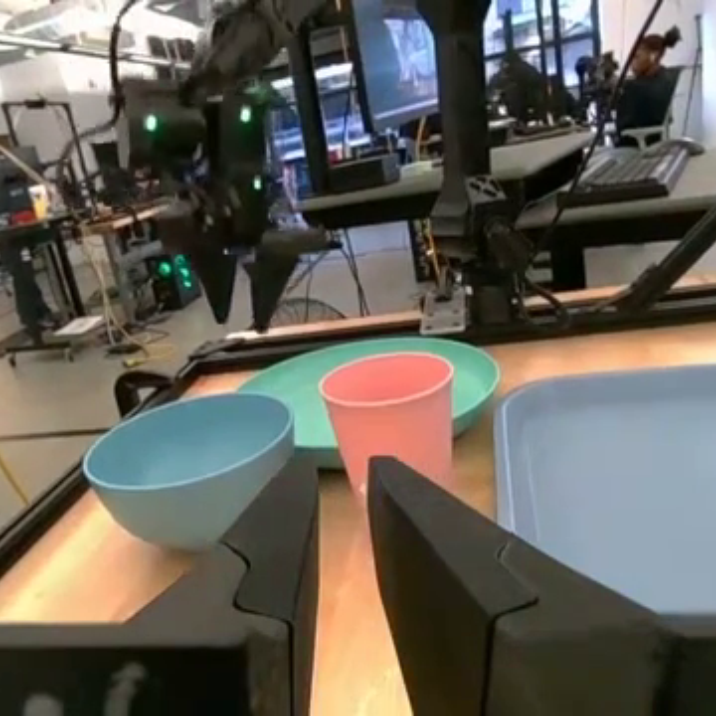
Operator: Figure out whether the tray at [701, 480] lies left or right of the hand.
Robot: right
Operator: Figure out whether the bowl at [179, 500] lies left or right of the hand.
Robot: left
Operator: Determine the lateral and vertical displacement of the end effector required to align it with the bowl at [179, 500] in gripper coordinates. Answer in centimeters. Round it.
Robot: left by 7 cm / down by 16 cm
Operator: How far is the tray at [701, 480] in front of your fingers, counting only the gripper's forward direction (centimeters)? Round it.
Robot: approximately 27 cm
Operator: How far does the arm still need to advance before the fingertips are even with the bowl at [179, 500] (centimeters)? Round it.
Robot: approximately 25 cm
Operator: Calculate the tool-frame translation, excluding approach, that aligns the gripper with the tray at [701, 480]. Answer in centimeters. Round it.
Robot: right by 27 cm / down by 16 cm
